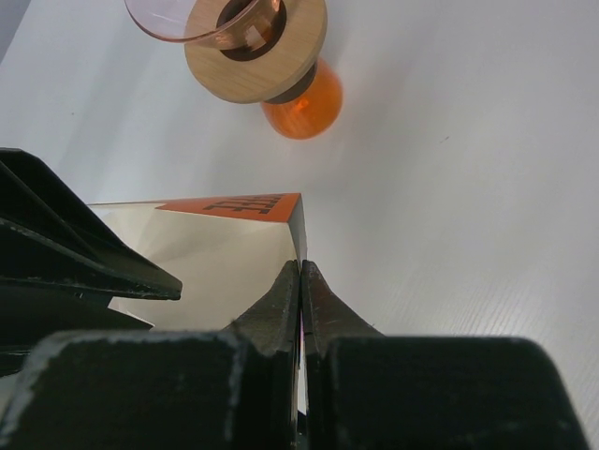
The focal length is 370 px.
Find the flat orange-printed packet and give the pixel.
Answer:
(235,205)

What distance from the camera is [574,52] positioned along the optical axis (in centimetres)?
33.7

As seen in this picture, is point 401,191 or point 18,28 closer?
point 401,191

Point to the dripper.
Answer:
(179,19)

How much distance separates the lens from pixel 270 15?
10.44 inches

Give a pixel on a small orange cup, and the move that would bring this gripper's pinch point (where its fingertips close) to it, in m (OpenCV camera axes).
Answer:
(304,98), offset (0.002, -0.137, 0.193)

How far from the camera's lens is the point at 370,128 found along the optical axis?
387 millimetres

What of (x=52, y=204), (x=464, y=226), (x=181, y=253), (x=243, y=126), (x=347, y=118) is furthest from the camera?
(x=243, y=126)

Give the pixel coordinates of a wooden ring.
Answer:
(257, 48)

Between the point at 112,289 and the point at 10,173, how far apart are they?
4.9 cm

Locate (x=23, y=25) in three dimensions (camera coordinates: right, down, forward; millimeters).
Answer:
(-452, -325, 586)

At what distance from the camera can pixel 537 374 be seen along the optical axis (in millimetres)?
31

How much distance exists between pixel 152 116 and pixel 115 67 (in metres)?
0.11

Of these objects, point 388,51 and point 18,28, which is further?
point 18,28

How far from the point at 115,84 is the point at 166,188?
0.603ft

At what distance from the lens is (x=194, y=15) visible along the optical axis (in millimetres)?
300

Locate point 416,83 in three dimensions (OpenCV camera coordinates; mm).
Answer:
(118, -149, 378)

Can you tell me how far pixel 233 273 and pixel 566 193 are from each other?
303 mm

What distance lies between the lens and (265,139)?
1.389ft

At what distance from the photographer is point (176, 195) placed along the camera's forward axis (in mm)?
451

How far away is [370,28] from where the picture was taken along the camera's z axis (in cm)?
40.2
